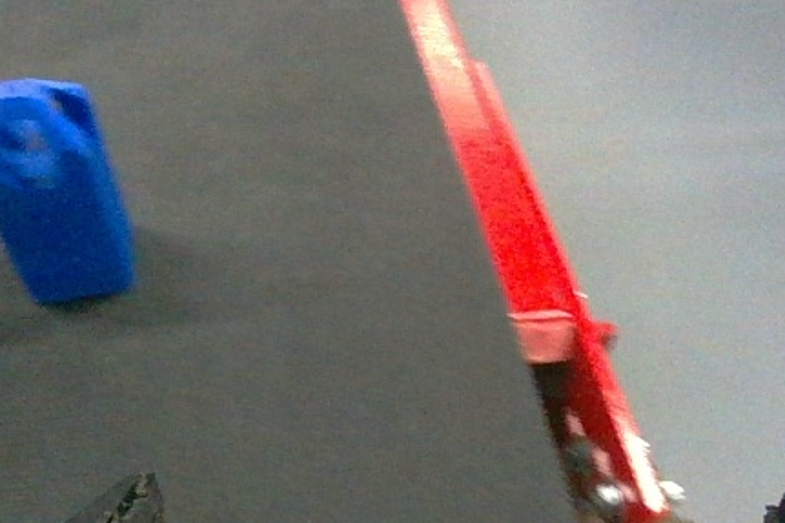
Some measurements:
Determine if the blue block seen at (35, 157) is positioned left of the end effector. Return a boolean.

True

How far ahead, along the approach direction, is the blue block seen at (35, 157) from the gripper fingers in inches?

7.8 inches

